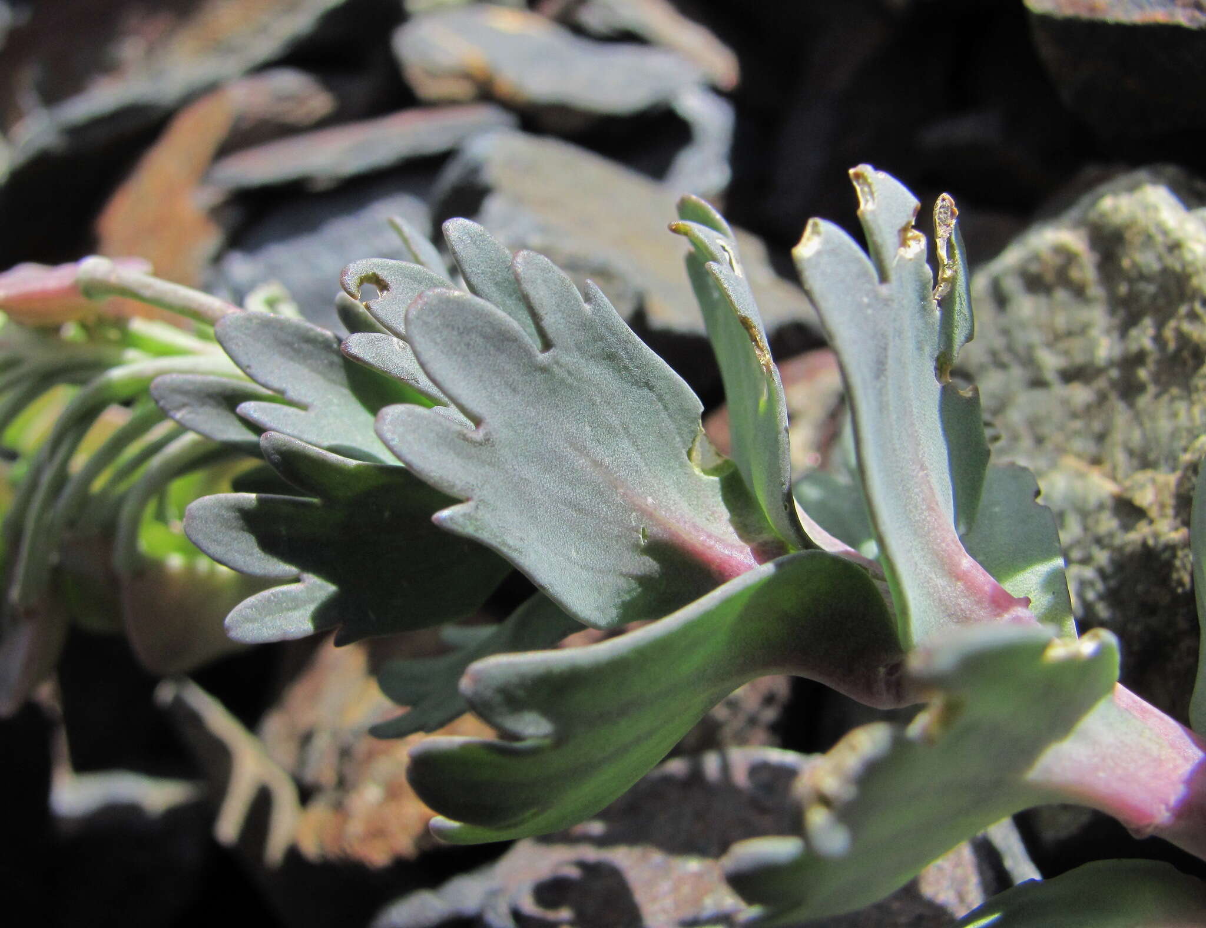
### does the camera sit more than 10 inches from the rock at 599,229
(yes/no)
no

### Compute the depth of the green stem at 148,291 in camera coordinates. Answer in inches. Round it.
3 inches

### Okay, how far behind the lobed leaf at 646,695 does pixel 32,759 sit? Answer in inches. Round it.
2 inches

### Find the depth of pixel 32,777. Answer in inches. Round it.
4 inches

### How far are the rock at 599,229 and the green stem at 148,291 from each other? Answer in inches. Round it.
2 inches

### I'd like the distance from the camera to pixel 968,586. Answer in inches. Round it.
2 inches

